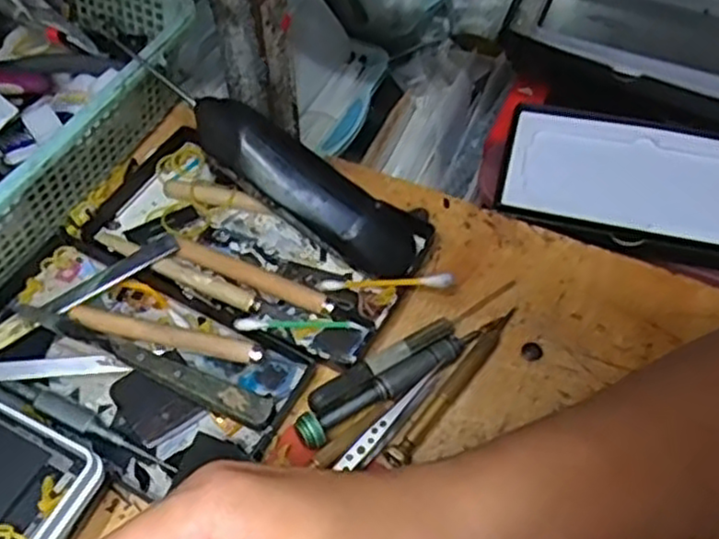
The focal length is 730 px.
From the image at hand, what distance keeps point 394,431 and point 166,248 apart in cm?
15.9

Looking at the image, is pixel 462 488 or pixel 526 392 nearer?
pixel 462 488

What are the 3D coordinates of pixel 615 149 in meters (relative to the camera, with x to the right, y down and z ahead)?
(0.169, -0.079, 0.480)

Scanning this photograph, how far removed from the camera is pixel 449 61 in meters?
0.621

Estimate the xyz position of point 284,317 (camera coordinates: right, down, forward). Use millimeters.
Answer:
(-40, 26, 387)

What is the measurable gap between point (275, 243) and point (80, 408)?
13.8 centimetres

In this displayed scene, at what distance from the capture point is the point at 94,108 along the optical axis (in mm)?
390

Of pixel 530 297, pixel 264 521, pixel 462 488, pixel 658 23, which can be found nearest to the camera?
pixel 264 521

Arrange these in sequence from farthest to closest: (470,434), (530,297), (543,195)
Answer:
(543,195) → (530,297) → (470,434)

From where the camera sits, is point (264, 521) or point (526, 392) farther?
point (526, 392)

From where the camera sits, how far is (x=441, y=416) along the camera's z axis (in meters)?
0.359

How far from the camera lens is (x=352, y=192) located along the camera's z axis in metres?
0.398

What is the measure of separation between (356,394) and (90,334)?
14.0 centimetres

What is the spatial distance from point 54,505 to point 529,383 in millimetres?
229

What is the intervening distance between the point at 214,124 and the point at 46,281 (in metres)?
0.130

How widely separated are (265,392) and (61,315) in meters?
0.116

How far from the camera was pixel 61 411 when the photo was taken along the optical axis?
0.354 meters

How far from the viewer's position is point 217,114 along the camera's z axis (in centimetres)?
39.1

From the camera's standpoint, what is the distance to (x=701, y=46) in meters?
0.516

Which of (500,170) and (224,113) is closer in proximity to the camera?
(224,113)

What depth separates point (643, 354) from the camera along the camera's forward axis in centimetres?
38.1

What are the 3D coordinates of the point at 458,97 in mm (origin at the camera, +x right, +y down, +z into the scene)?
(73, -127, 535)

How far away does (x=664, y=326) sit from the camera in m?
0.389
